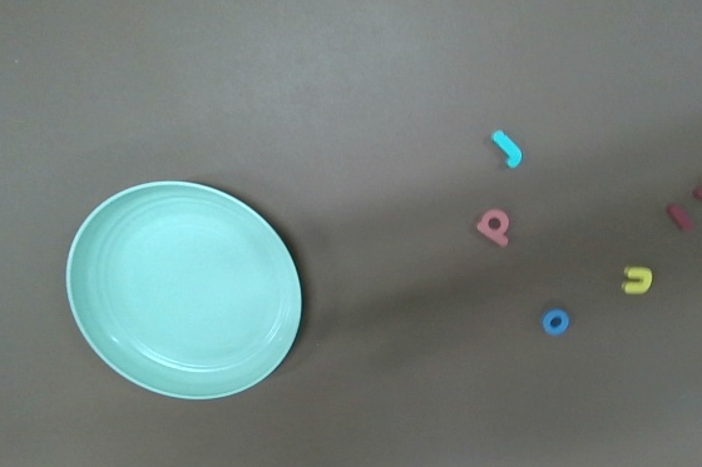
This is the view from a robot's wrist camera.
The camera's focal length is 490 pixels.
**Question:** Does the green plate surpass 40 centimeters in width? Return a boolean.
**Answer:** false

